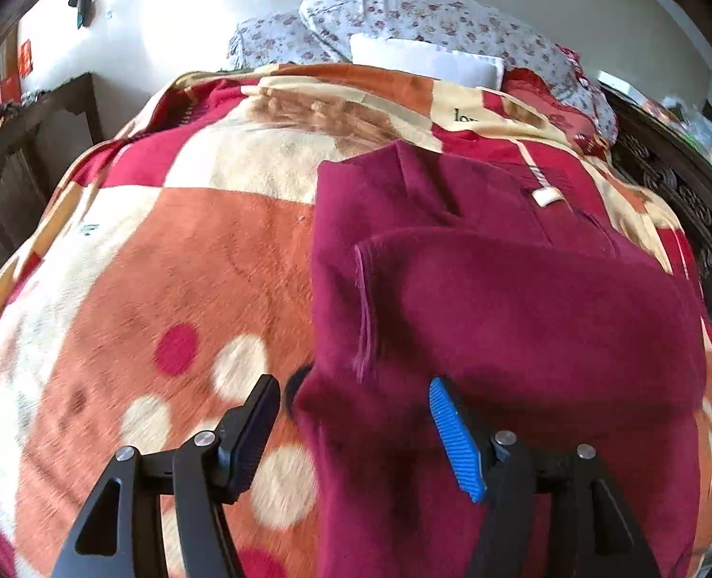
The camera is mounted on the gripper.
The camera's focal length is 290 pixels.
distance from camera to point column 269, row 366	14.7 cm.
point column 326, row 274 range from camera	15.1 cm.
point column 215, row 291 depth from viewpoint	16.4 cm.
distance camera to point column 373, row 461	10.9 cm.
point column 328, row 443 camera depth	11.4 cm.
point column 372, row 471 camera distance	10.7 cm.
